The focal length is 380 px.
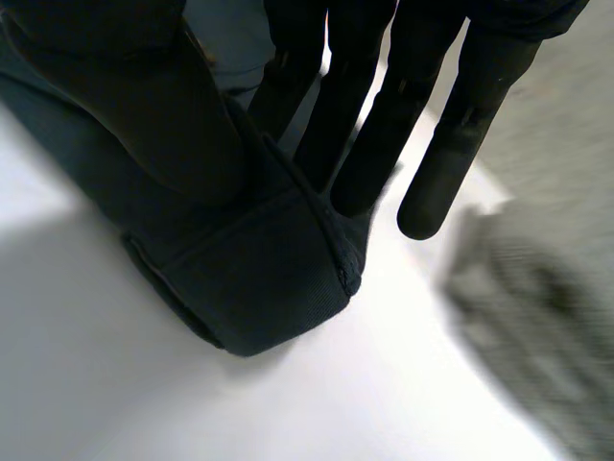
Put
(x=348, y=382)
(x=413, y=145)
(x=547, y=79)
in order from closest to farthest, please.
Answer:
(x=348, y=382), (x=413, y=145), (x=547, y=79)

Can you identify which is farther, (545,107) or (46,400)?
(545,107)

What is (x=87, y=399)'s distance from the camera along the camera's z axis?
10.7 centimetres

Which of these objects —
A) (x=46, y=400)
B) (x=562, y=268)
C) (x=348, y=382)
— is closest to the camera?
(x=46, y=400)

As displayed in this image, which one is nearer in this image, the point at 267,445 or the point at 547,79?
the point at 267,445

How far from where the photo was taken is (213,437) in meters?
0.120

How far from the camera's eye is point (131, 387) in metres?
0.115

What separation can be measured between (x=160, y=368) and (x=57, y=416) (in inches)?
1.18

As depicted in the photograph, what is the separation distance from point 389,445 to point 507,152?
1.802 feet

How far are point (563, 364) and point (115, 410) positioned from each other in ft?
0.794

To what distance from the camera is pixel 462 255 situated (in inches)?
11.93

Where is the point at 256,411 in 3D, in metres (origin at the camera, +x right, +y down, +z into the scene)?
(-0.017, 0.065, 0.133)

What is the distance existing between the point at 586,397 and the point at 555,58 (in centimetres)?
47.0

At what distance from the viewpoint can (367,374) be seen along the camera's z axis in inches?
6.84

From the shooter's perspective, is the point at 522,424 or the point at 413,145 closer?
the point at 522,424

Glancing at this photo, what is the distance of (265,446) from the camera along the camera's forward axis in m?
0.128

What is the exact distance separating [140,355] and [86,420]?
2.2 centimetres

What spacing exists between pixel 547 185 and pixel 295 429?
597 millimetres

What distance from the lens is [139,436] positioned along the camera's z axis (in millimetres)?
108

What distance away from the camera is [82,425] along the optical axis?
0.103 meters

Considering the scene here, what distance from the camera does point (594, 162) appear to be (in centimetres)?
54.0

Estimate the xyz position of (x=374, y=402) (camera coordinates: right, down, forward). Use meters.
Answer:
(0.031, 0.078, 0.166)

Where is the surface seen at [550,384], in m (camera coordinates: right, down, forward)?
(0.151, 0.096, 0.229)
